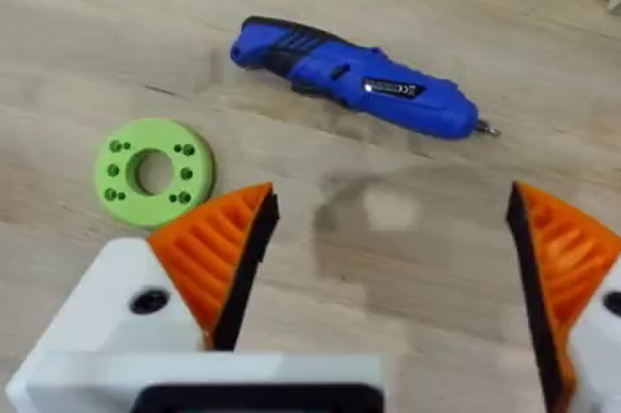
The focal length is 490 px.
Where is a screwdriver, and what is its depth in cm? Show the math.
Position in the image: (360, 77)
Opposite edges: (358, 111), (379, 48)
Size in the image = sqrt((379 - 358)^2 + (111 - 48)^2) = 66 px
True size ≈ 5.5 cm
Depth = focal length * true size / size in the image = 490 * 5.5 / 66 = 40.8 cm
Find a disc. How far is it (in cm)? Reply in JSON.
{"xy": [154, 171], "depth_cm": 41.2}
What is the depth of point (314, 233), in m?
0.416
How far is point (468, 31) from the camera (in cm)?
43.4
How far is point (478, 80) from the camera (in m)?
0.431
